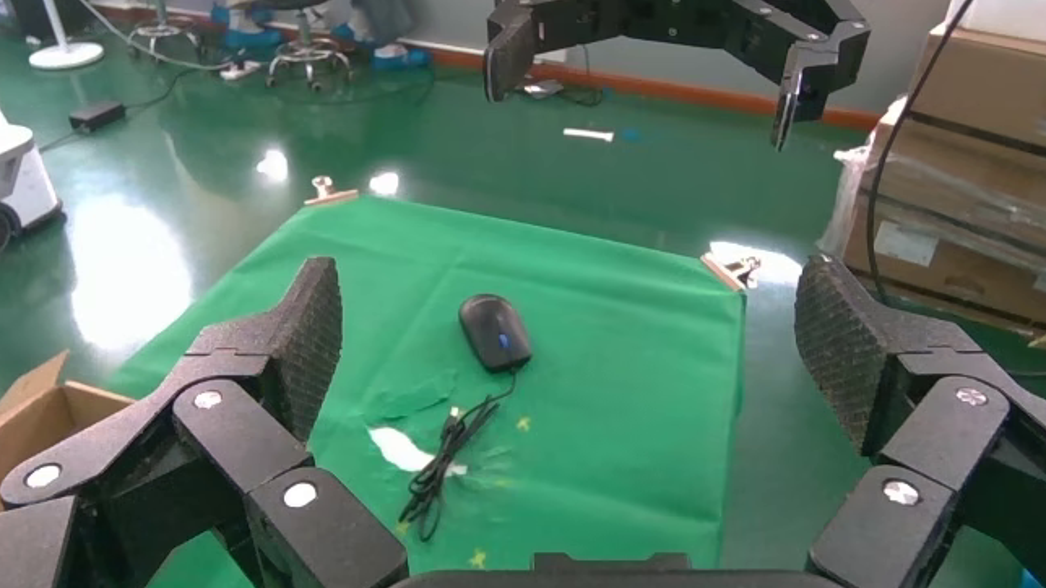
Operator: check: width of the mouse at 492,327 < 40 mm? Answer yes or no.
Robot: No.
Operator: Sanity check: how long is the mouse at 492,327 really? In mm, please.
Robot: 88
